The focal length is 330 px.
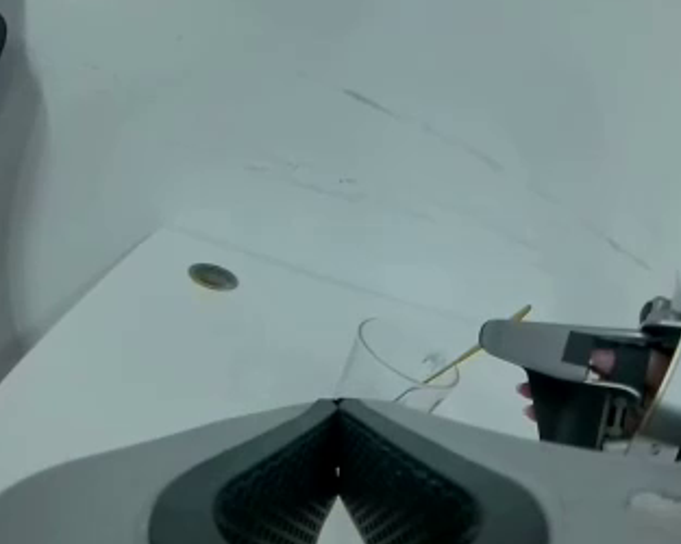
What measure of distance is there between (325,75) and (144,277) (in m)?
0.388

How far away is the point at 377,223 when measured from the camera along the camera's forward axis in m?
0.563

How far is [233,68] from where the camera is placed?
428mm

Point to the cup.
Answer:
(401,364)

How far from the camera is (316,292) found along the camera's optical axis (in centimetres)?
51.4

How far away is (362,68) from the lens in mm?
460

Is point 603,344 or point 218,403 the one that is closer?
point 603,344

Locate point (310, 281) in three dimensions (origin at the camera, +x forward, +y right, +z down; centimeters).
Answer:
(54.3, -5.1, 1.7)

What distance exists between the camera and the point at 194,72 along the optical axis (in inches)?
16.51

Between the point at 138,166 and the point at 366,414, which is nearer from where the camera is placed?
the point at 366,414

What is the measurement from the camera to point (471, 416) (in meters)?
0.362

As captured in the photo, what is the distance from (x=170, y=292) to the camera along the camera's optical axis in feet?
1.162

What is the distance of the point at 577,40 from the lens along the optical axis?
48.9cm

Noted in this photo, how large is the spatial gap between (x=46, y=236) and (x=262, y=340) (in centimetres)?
46.1

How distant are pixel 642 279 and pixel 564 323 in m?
0.347

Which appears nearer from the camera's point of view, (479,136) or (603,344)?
(603,344)

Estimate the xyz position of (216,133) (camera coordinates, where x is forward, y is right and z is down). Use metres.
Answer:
(0.461, -0.192, -0.210)

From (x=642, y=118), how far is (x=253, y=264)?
3.164 feet
